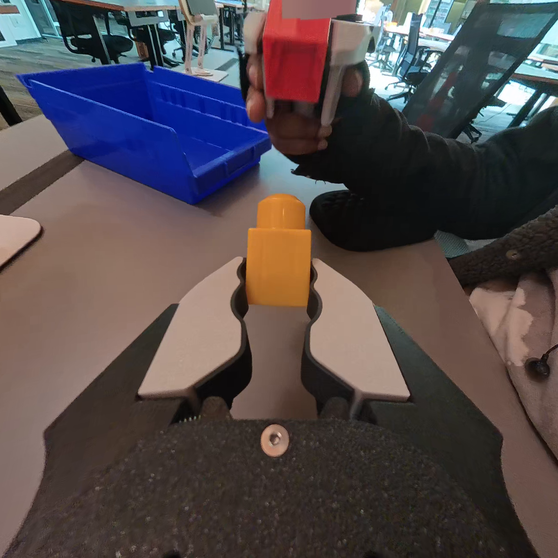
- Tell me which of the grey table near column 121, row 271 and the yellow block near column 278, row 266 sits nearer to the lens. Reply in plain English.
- Comparing the grey table near column 121, row 271 and the yellow block near column 278, row 266, the smaller distance from the camera belongs to the yellow block.
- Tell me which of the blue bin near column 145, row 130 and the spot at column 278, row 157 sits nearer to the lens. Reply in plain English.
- Comparing the blue bin near column 145, row 130 and the spot at column 278, row 157, the smaller distance from the camera belongs to the blue bin near column 145, row 130.
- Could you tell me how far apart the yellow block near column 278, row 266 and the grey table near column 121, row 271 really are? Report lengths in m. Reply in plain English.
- The distance separating the yellow block near column 278, row 266 and the grey table near column 121, row 271 is roughly 0.217 m.
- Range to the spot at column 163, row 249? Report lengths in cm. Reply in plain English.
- Along the camera's viewing axis, the spot at column 163, row 249 is 27.7 cm out.
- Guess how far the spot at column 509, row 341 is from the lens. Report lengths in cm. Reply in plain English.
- From the lens, the spot at column 509, row 341 is about 22.0 cm away.
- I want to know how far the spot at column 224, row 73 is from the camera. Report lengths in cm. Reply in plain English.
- The estimated depth of the spot at column 224, row 73 from the camera is 96.9 cm.
